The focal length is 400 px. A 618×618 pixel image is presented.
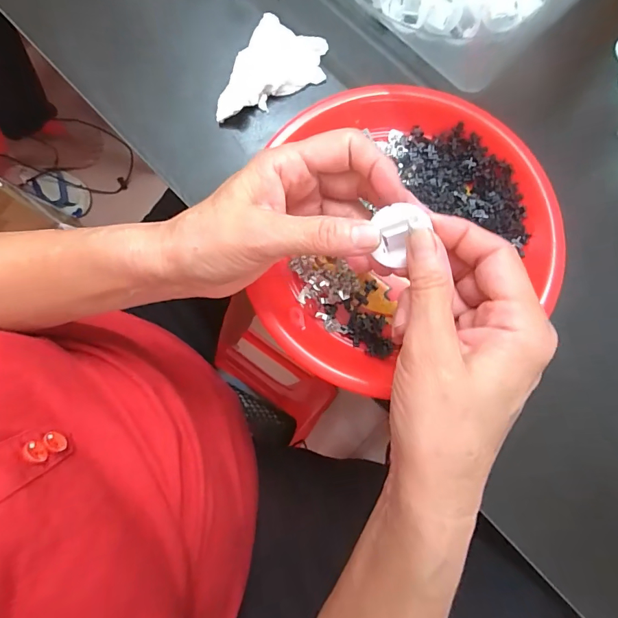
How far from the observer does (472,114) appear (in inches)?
11.64

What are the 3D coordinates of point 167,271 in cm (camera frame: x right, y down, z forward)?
(-7.3, -2.0, 21.3)

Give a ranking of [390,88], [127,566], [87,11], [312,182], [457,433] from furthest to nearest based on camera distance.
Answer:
[87,11], [390,88], [127,566], [312,182], [457,433]

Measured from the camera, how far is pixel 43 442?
23.2 cm

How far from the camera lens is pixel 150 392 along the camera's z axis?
313 mm

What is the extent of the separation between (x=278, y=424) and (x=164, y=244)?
382 mm

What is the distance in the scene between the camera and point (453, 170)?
0.997 ft

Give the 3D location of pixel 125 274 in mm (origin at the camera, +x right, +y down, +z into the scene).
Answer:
(-102, -21, 231)

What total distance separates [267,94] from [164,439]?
0.920ft

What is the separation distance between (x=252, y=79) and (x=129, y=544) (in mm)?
330

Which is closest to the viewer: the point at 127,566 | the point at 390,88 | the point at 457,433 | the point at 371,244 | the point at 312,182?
the point at 457,433

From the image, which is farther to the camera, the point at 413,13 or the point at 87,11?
the point at 87,11

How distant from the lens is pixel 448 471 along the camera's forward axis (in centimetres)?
16.5

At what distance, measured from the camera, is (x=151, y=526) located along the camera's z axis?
26.3 cm

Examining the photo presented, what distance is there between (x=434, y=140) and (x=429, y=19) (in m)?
0.104

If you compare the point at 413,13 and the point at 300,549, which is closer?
the point at 413,13

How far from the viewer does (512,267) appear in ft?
0.586

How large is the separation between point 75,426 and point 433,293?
228mm

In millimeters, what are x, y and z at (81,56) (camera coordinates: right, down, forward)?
(-204, -229, 359)

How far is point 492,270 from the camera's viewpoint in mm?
181

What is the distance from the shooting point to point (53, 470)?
227 mm

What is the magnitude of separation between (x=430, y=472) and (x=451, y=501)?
0.016 metres

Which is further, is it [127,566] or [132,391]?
[132,391]
